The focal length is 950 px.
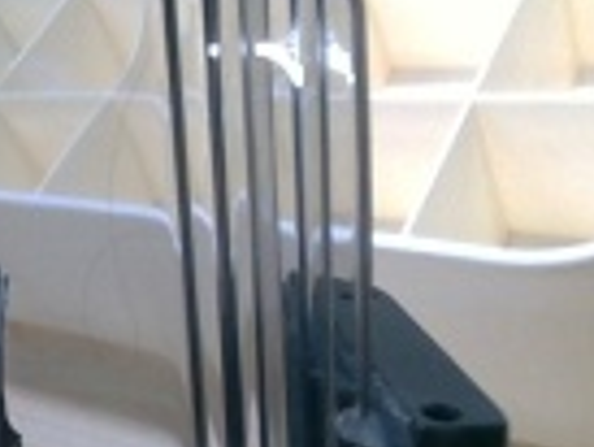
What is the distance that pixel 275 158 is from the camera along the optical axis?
7.9cm

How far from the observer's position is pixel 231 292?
7.9 centimetres

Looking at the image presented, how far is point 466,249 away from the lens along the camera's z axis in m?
0.171

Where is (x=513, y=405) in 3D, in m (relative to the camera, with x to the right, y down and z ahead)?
(0.043, 0.038, 0.211)

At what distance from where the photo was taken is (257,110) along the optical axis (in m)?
0.077

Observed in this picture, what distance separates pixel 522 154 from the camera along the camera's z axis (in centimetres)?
24.2

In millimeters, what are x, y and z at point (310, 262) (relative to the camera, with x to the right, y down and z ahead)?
(1, 3, 82)

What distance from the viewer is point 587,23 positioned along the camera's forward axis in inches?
11.42

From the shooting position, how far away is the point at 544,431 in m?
0.217

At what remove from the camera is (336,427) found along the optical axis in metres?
0.085

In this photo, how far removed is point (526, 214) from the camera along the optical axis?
25.5cm
